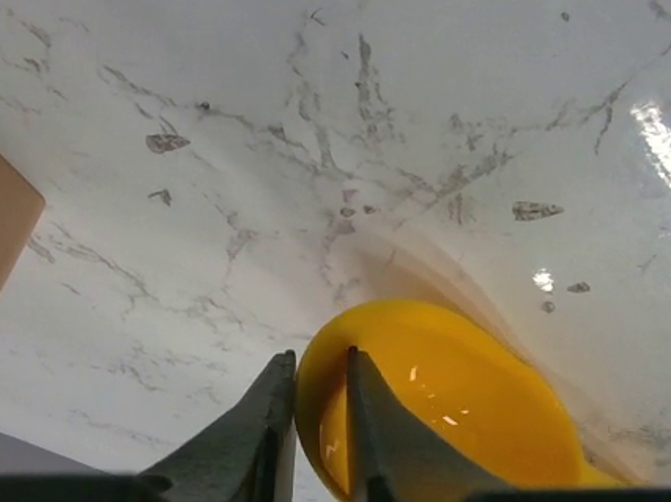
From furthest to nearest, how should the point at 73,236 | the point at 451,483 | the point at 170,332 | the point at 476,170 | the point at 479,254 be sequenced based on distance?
the point at 170,332
the point at 73,236
the point at 479,254
the point at 476,170
the point at 451,483

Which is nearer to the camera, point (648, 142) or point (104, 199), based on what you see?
point (648, 142)

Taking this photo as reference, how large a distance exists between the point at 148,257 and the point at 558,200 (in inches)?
4.48

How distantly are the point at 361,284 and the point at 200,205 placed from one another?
0.050 m

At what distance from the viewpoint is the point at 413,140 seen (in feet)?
0.428

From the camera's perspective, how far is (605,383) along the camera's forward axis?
0.202 meters

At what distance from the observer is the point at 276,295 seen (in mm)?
188

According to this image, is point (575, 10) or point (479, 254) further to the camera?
point (479, 254)

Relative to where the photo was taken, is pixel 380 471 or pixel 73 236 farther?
pixel 73 236

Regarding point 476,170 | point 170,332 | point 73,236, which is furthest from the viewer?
point 170,332

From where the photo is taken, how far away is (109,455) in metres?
0.364

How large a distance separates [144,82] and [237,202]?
0.038 meters

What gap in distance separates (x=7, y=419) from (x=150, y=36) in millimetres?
296

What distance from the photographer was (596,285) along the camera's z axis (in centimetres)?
16.1

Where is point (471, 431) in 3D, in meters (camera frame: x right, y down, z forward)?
(0.040, 0.054, 0.181)

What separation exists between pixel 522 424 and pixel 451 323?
0.039m

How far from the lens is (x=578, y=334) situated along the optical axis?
0.594 ft

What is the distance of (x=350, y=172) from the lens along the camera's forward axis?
0.141 m

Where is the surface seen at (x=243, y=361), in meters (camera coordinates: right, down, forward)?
(-0.035, 0.041, 0.230)

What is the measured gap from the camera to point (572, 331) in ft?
0.591

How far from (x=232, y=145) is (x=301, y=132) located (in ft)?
0.055

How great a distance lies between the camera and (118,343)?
23.4cm

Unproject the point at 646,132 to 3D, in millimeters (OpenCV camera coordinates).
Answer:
(60, -23, 120)
